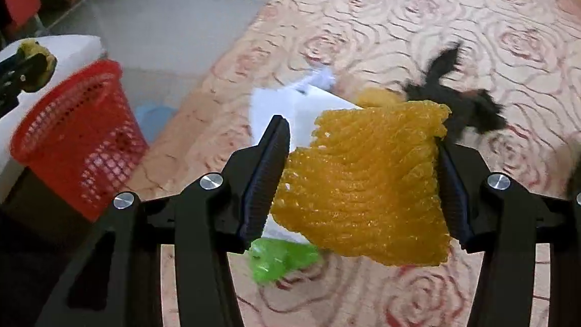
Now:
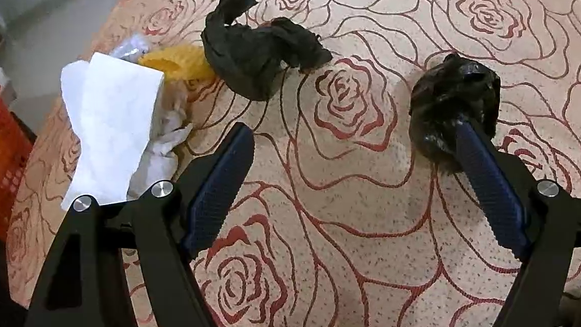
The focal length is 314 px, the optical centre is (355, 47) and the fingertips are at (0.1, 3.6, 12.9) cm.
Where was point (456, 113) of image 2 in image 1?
out of view
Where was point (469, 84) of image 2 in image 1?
out of view
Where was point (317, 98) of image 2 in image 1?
[491, 156]
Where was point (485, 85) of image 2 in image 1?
out of view
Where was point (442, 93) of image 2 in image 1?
out of view
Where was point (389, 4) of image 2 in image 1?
[540, 84]
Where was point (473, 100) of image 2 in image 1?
out of view
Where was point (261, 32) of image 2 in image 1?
[471, 100]
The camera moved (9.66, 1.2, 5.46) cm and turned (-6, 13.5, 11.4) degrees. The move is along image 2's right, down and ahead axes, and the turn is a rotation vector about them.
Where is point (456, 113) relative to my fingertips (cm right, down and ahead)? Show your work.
In image 1: out of view, so can't triangulate
Estimated depth ≈ 14.1 cm
Right of the camera ≈ 4.8 cm
Down from the camera ≈ 3.2 cm
Offset = (right, down, depth) - fingertips = (4.8, 3.2, 14.1) - (0.1, 3.6, 12.9) = (4.7, -0.4, 1.2) cm
If I closed now, would that point be between the fingertips? maybe
